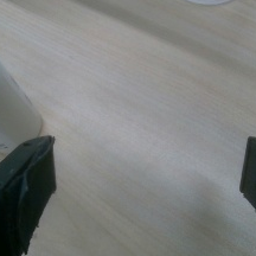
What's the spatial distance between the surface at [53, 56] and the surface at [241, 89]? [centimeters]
10.8cm

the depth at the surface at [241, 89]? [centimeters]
13.9cm

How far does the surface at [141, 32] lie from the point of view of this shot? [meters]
0.157m

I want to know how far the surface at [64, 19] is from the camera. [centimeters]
16.4cm

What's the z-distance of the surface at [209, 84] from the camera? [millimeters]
142mm

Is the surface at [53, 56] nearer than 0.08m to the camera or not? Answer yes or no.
no

